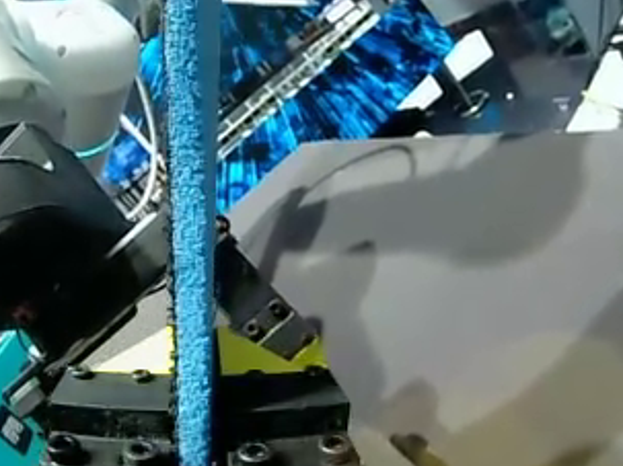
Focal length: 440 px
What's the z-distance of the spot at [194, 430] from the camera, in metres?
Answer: 0.070 metres
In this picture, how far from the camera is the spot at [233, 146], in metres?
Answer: 2.304 metres
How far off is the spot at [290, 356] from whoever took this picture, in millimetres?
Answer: 161 millimetres
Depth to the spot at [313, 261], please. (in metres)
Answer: 0.472 metres
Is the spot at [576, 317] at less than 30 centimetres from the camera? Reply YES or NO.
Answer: YES
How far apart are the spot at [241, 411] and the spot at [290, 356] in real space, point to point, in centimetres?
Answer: 8.5 centimetres
